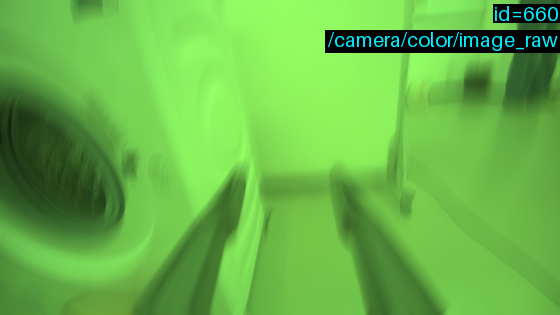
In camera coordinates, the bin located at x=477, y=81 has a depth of 264 cm.
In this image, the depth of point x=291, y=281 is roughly 69 cm.
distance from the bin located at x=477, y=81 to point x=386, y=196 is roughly 293 cm
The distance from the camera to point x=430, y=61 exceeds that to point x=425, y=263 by 220 cm.
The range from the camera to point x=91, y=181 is 53 cm.
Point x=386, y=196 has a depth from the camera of 102 cm.
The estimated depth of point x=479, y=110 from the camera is 207 cm.
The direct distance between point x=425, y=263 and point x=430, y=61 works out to 330 cm.
